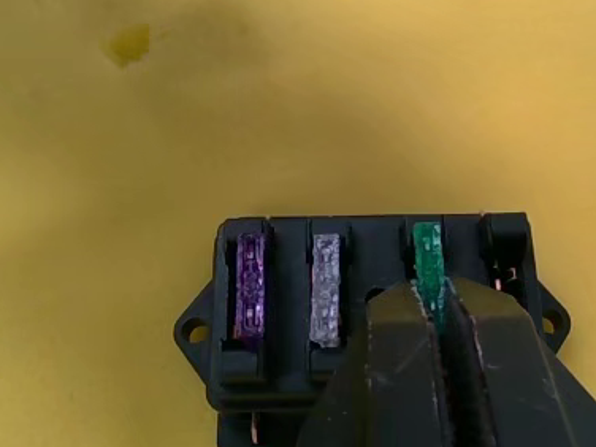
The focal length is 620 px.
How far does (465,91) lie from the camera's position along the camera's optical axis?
6.27 inches

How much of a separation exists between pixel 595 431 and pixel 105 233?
119 millimetres

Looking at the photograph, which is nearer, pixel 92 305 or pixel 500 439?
pixel 500 439

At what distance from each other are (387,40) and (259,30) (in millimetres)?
35

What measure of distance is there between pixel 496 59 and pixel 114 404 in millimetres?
126

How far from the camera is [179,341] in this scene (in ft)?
0.440

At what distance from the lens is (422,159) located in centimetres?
15.2

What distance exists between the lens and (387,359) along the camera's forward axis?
6.9cm

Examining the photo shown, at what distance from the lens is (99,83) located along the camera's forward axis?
168 millimetres

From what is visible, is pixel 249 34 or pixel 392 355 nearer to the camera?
pixel 392 355

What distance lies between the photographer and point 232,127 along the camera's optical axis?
0.160m

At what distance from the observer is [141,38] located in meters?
0.172

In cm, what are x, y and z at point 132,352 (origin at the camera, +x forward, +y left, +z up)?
(13.9, 3.5, -2.8)

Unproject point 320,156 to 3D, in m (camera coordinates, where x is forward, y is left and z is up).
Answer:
(0.155, -0.006, 0.017)

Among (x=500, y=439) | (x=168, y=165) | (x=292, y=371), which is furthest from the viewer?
(x=168, y=165)

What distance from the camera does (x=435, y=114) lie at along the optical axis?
0.515 feet

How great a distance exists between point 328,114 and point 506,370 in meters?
0.104

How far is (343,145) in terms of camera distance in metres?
0.156

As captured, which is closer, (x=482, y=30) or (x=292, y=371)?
(x=292, y=371)

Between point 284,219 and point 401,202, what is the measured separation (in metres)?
0.033

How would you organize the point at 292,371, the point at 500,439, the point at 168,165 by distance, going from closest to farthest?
the point at 500,439 < the point at 292,371 < the point at 168,165

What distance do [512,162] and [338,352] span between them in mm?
70

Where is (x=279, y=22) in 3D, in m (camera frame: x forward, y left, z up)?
(0.171, 0.004, 0.054)
